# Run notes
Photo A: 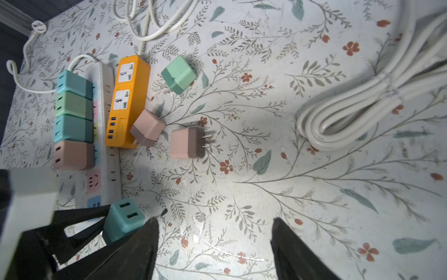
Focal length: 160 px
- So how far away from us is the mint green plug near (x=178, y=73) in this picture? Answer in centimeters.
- About 25 centimetres.
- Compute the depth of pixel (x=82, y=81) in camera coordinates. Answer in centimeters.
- About 30 centimetres.
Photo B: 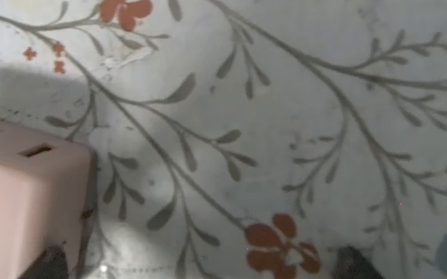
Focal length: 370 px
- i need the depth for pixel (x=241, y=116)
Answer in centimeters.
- About 10 centimetres.
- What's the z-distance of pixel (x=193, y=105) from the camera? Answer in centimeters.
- About 10 centimetres.
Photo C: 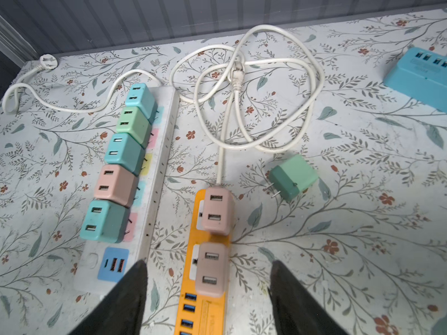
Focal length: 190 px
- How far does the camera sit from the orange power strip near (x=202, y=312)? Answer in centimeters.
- About 20 centimetres.
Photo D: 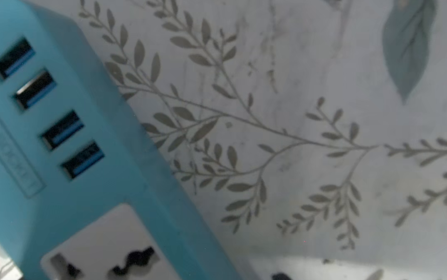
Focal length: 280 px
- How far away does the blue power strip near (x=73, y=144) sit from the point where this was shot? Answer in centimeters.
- About 7 centimetres.
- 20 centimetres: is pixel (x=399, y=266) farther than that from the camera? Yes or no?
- No.
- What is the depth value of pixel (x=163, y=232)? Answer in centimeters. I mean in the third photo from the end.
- About 12 centimetres.
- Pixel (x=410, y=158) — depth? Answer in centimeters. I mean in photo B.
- About 10 centimetres.
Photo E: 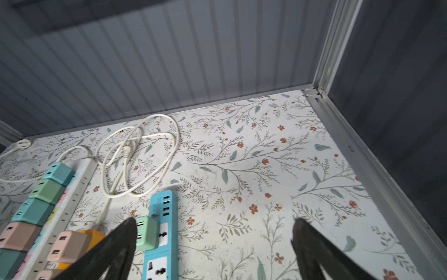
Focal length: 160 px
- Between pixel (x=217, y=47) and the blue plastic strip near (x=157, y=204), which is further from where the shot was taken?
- Pixel (x=217, y=47).
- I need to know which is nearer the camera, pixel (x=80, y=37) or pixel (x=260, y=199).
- Pixel (x=260, y=199).
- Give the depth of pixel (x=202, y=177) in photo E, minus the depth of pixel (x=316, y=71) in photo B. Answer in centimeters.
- 28 centimetres.
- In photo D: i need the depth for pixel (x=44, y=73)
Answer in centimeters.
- About 7 centimetres.
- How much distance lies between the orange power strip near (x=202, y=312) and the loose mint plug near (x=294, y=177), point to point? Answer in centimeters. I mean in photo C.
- About 18 centimetres.
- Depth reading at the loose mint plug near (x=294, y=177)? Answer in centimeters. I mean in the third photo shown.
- About 24 centimetres.
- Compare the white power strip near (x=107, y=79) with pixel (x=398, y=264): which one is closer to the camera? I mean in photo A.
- Pixel (x=398, y=264).
